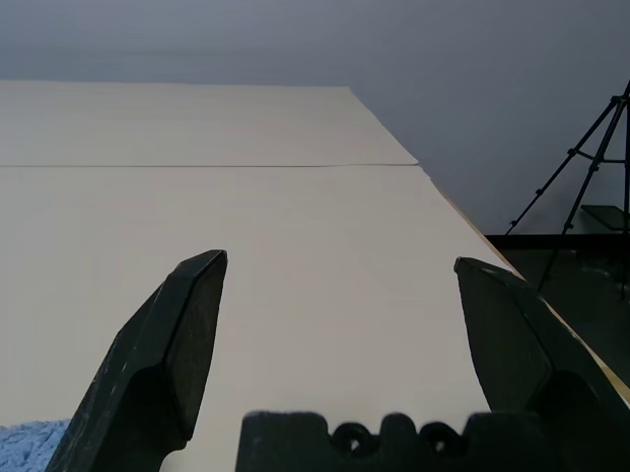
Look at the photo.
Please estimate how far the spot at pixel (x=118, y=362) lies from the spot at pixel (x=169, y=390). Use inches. 0.4 in
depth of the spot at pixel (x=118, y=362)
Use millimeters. 70 mm
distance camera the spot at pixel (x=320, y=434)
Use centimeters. 6.0 cm
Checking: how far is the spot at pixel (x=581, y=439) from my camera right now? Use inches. 2.9 in
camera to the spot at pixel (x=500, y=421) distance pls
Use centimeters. 6.3 cm
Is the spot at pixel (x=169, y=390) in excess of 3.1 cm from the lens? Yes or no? yes
